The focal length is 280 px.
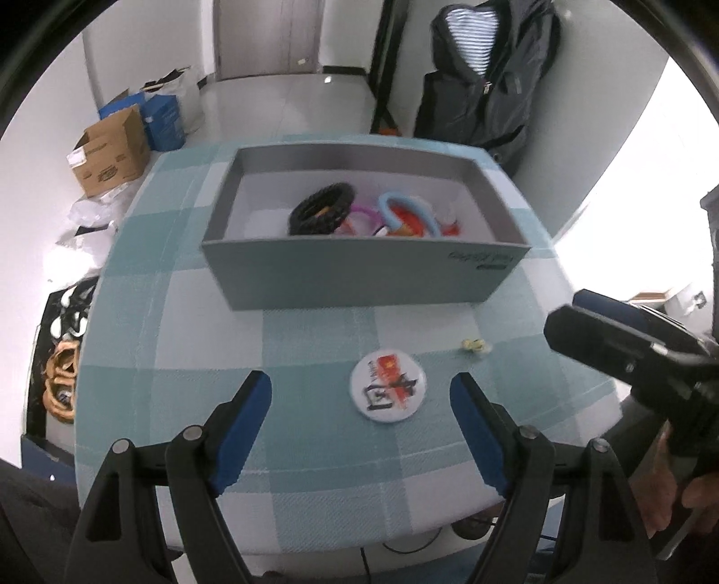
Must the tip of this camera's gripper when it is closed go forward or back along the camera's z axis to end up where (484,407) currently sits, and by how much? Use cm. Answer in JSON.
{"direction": "back", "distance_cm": 4.7}

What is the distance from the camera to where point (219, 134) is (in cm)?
98.7

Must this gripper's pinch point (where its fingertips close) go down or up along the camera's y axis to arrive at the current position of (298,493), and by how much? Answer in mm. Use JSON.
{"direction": "down", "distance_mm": 61}

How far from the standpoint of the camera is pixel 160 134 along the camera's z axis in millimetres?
716

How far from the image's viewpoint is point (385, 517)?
0.114m

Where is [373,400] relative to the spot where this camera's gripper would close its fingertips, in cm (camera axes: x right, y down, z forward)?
(0.8, 1.5, 1.2)

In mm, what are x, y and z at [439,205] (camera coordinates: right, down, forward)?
(69, -87, 221)

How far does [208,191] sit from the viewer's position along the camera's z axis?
21.4cm

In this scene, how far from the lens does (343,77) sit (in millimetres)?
1606

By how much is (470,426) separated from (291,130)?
132.9cm

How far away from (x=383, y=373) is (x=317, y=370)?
3.7 cm

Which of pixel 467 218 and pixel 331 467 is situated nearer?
pixel 331 467

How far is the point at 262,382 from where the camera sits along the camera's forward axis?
0.335 ft

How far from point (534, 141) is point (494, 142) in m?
0.089

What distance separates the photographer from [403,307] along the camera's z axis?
180 mm

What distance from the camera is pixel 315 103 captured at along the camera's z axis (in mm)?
1241

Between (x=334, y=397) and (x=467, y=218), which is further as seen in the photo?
(x=467, y=218)

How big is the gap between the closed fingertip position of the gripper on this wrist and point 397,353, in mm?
35

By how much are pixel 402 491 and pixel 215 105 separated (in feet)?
6.240

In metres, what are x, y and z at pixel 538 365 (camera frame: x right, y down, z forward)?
(0.132, 0.043, 0.170)

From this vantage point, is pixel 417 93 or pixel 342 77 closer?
pixel 417 93

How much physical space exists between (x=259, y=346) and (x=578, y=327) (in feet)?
0.516

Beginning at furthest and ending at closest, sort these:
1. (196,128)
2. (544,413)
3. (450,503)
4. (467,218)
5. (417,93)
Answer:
(196,128) > (417,93) > (467,218) > (544,413) > (450,503)

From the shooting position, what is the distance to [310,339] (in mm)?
160

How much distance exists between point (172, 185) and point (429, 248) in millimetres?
255

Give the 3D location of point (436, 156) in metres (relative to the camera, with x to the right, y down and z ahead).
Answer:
(0.058, -0.113, 0.182)

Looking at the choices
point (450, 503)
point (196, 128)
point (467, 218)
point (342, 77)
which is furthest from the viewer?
point (342, 77)
